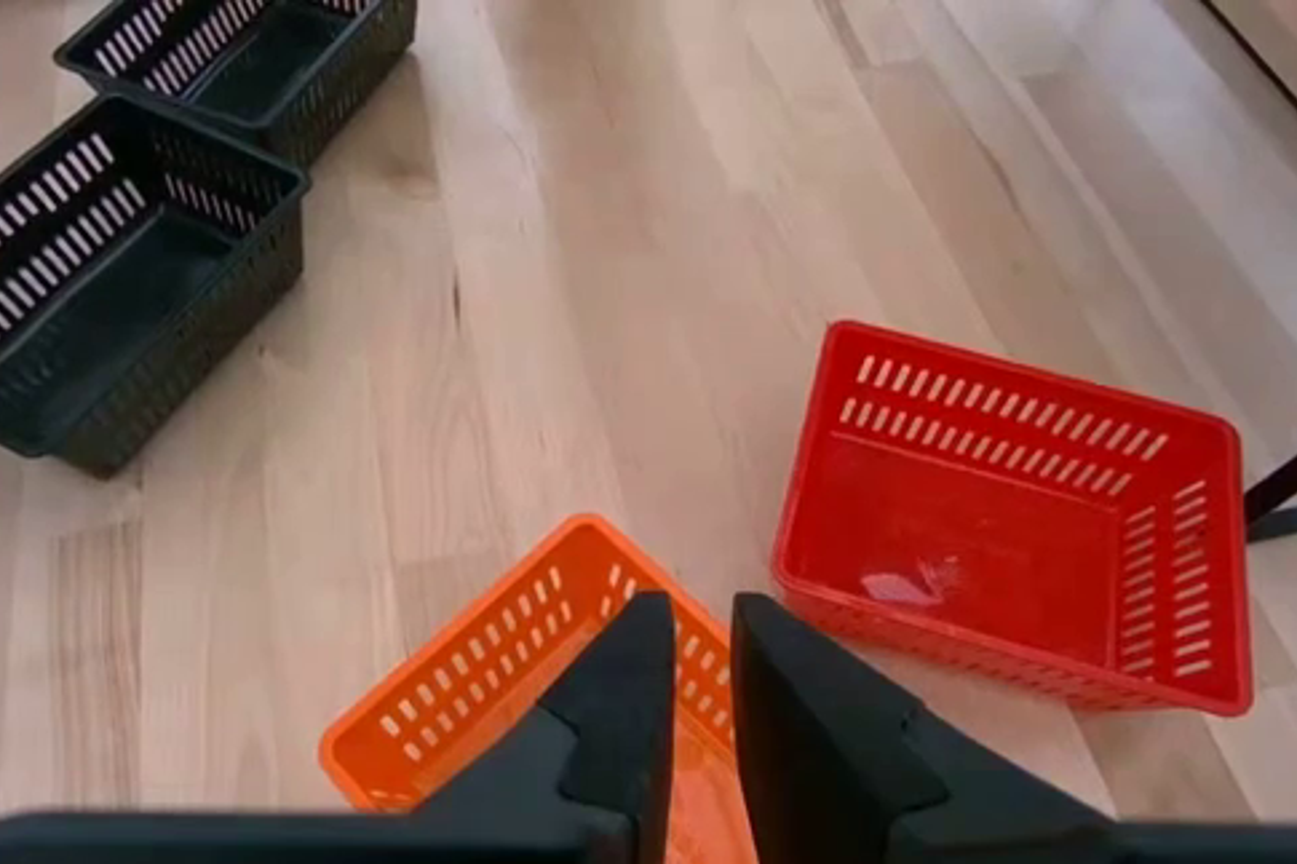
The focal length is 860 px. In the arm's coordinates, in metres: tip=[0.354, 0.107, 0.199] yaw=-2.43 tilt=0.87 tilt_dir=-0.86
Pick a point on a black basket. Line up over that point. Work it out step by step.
Black basket: at (54, 316)
Spot straight below the gripper: (656, 835)
Gap right in the image ~ -0.267 m
Gap up in the image ~ 0.214 m
Image right, in the arm's axes = (cos(yaw), sin(yaw)) = (cos(-2.43), sin(-2.43)) = (-0.757, -0.653)
Image up, in the arm's axes = (-sin(yaw), cos(yaw)) = (0.653, -0.757)
Move = gap right * image right + gap up * image up = -0.267 * (-0.757, -0.653) + 0.214 * (0.653, -0.757) = (0.342, 0.012) m
New position = tip + move = (0.354, 0.107) + (0.342, 0.012) = (0.696, 0.119) m
Length of the move = sqrt(0.342**2 + 0.012**2) = 0.342 m
Lined up before the move (within 0.02 m)? 0.342 >= 0.02, so no
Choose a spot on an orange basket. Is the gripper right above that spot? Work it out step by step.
Orange basket: at (447, 704)
Spot straight below the gripper: (656, 835)
Gap right in the image ~ -0.069 m
Gap up in the image ~ 0.037 m
Image right, in the arm's axes = (cos(yaw), sin(yaw)) = (cos(-2.43), sin(-2.43)) = (-0.757, -0.653)
Image up, in the arm's axes = (-sin(yaw), cos(yaw)) = (0.653, -0.757)
Move = gap right * image right + gap up * image up = -0.069 * (-0.757, -0.653) + 0.037 * (0.653, -0.757) = (0.076, 0.017) m
New position = tip + move = (0.354, 0.107) + (0.076, 0.017) = (0.430, 0.124) m
Length of the move = sqrt(0.076**2 + 0.017**2) = 0.078 m
Lined up (within 0.02 m)? 0.078 >= 0.02, so no
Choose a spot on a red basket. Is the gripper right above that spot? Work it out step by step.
Red basket: at (1012, 533)
Spot straight below the gripper: (656, 835)
Gap right in the image ~ 0.146 m
Gap up in the image ~ 0.114 m
Image right, in the arm's axes = (cos(yaw), sin(yaw)) = (cos(-2.43), sin(-2.43)) = (-0.757, -0.653)
Image up, in the arm's axes = (-sin(yaw), cos(yaw)) = (0.653, -0.757)
Move = gap right * image right + gap up * image up = 0.146 * (-0.757, -0.653) + 0.114 * (0.653, -0.757) = (-0.036, -0.182) m
New position = tip + move = (0.354, 0.107) + (-0.036, -0.182) = (0.318, -0.075) m
Length of the move = sqrt((-0.036)**2 + (-0.182)**2) = 0.186 m
Lined up (within 0.02 m)? 0.186 >= 0.02, so no
